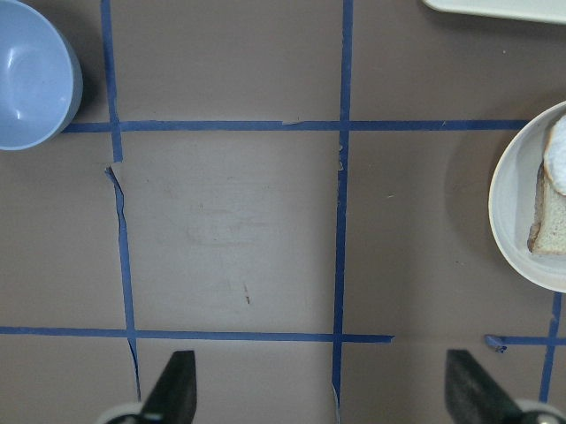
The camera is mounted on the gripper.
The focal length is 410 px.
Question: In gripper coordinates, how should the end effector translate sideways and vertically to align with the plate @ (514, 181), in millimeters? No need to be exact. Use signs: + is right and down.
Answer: 220, -61

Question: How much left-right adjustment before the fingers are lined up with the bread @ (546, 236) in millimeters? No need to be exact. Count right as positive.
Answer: 252

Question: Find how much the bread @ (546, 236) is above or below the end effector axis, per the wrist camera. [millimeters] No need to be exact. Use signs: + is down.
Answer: -5

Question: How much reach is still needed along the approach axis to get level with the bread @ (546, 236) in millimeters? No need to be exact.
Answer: 261

